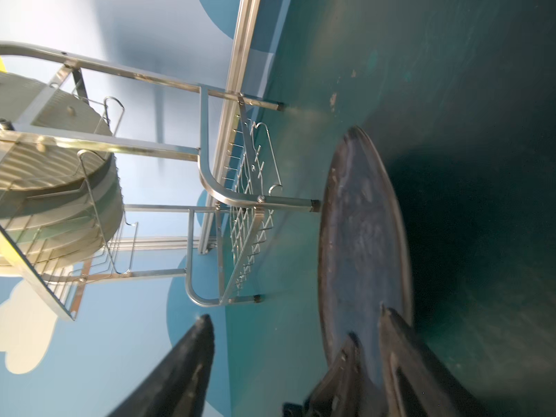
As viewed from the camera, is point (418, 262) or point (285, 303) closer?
point (418, 262)

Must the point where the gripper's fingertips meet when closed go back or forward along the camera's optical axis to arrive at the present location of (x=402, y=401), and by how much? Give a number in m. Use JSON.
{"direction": "back", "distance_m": 0.018}

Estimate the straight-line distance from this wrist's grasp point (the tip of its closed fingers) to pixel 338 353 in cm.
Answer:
12.0

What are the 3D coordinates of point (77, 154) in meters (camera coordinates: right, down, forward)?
(-0.236, -0.060, 0.283)

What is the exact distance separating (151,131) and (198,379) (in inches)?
26.17

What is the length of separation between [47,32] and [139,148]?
38.3cm

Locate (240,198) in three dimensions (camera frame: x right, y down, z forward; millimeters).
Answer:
(-43, -12, 277)

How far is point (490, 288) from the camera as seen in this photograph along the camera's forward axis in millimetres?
134

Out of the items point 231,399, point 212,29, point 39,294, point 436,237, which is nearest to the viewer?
point 436,237

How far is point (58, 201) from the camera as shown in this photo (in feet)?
0.927

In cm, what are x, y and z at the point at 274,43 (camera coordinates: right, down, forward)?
(-0.7, -32.5, 47.7)

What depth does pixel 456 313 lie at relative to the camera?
0.152 metres

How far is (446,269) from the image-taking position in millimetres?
158

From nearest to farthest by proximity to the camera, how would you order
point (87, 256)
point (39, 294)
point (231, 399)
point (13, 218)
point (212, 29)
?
1. point (13, 218)
2. point (39, 294)
3. point (87, 256)
4. point (212, 29)
5. point (231, 399)

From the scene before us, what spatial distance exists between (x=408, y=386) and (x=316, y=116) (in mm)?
294

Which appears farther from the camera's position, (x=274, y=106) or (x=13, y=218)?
(x=274, y=106)

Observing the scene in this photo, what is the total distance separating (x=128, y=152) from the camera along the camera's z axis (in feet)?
0.899

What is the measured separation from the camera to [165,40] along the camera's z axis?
1.519ft

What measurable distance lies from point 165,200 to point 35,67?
1.467ft

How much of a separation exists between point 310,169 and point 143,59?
0.433 metres

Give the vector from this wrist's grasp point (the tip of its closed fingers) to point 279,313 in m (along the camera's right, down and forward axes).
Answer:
(0.000, 0.126, 0.322)

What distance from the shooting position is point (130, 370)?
762mm

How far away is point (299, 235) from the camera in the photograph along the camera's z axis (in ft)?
1.179

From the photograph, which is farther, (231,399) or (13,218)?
(231,399)

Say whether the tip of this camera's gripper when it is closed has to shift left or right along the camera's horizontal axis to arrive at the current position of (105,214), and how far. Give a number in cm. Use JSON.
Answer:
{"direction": "left", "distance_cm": 26.4}

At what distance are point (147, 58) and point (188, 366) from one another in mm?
583

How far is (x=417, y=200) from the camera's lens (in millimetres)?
178
